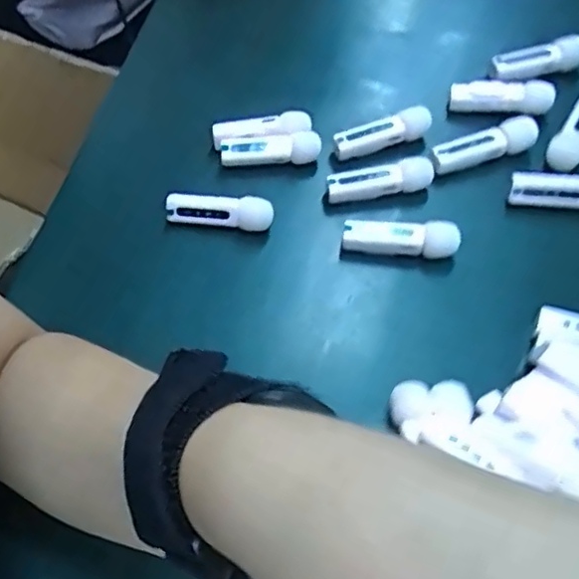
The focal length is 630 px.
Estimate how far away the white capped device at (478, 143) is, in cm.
39.7
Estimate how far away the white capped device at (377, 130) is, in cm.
40.5
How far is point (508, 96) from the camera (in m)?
0.405
